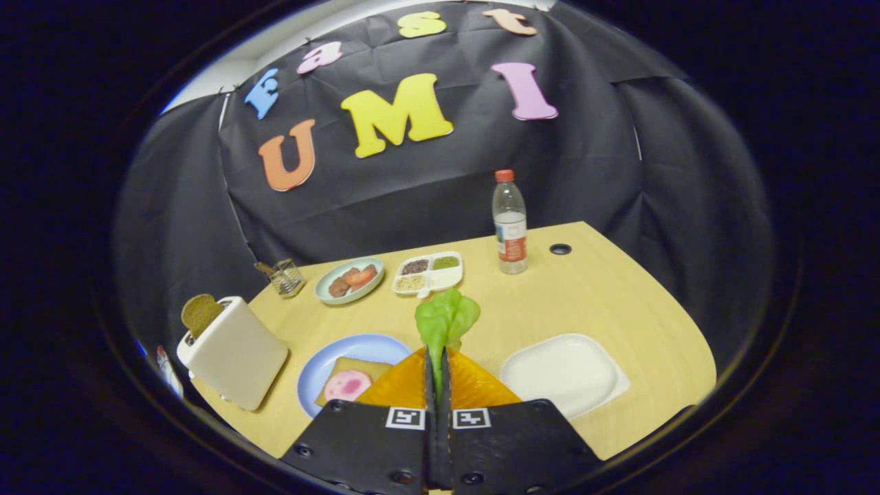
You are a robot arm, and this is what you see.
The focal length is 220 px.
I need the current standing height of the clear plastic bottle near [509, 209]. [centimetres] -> It's 23.1 cm tall.
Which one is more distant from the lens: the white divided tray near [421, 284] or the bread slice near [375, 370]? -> The white divided tray is the farther one.
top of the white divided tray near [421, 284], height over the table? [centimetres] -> Its top is 1.6 cm up.
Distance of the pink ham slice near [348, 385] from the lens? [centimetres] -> I'd say 20.4 cm.
